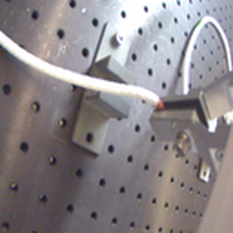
Tell me whether the point at [30, 88] is closer to the camera than the point at [171, 190].
yes
Tell me whether the point at [130, 49] is closer to the camera than the point at [28, 99].
no
Tell me whether the point at [93, 141] is closer to the camera than the point at [11, 135].
no
distance the point at [93, 141] and the grey fixture seen at [102, 104]
around 2.8 centimeters
Say whether the grey fixture seen at [102, 104] is located less than 30 centimeters from the camera that shot this.
yes
Checking: how far is the point at [75, 97] from my camera right now?
around 15.3 centimeters
